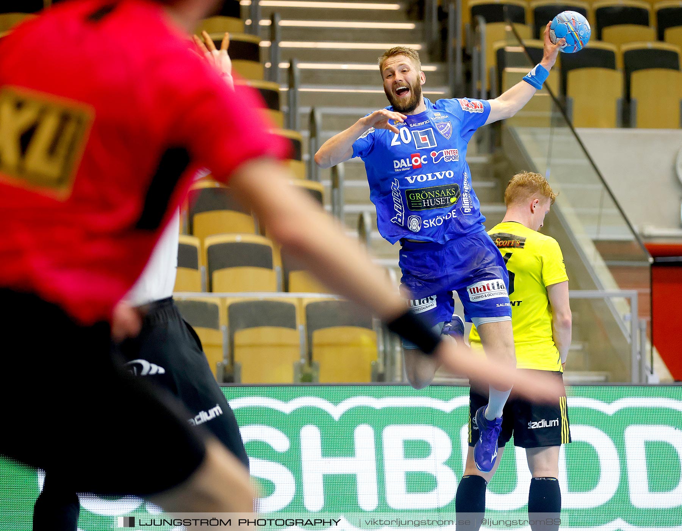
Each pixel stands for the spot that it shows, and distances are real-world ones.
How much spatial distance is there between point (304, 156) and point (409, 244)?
11.8 meters

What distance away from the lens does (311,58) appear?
23.2 m

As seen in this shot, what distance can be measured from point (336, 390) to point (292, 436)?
450 mm

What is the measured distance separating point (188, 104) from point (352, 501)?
7698 millimetres

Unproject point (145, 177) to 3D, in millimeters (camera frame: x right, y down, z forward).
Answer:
(-291, -130, 2480)

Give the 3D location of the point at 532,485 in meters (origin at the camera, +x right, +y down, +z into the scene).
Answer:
(1.00, 1.15, 8.72)

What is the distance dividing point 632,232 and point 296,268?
1202cm

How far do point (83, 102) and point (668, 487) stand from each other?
27.0 feet

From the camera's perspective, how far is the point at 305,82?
2264 cm

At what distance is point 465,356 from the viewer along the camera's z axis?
254 cm

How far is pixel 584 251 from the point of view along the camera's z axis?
14.2m

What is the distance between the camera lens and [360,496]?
9883mm

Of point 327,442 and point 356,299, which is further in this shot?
point 327,442

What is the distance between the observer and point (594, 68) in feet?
68.2

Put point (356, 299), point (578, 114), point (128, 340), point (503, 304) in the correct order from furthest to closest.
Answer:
1. point (578, 114)
2. point (503, 304)
3. point (128, 340)
4. point (356, 299)

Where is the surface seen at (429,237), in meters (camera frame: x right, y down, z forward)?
(0.47, -0.15, 8.80)

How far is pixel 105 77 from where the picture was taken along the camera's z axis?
7.82ft

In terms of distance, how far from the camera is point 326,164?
8.73m

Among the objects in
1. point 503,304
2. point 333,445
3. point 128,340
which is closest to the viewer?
point 128,340

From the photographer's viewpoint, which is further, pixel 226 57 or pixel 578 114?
pixel 578 114

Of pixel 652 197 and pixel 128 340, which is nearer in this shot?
pixel 128 340

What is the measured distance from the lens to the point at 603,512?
992cm

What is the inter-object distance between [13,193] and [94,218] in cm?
12
